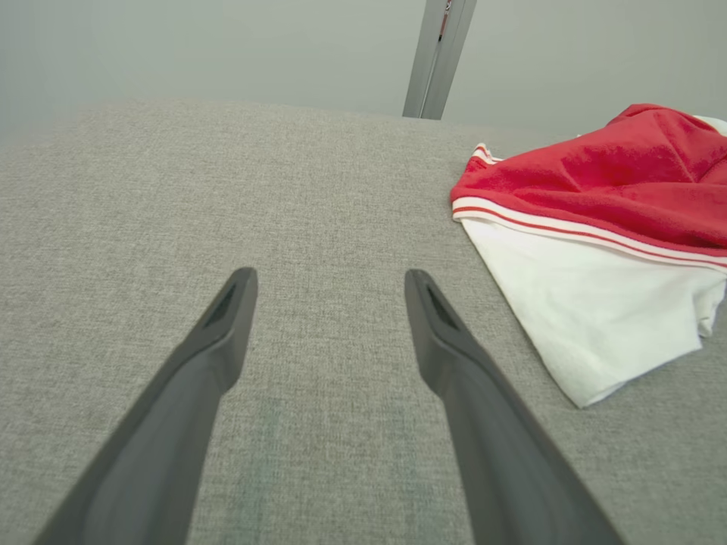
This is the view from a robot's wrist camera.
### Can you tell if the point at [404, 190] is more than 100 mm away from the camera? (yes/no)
yes

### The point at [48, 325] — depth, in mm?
Roughly 146 mm.

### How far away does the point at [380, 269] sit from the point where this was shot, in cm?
Roughly 19.5 cm.

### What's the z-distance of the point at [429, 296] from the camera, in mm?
The depth is 94 mm.

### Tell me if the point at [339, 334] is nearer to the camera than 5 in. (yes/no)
no

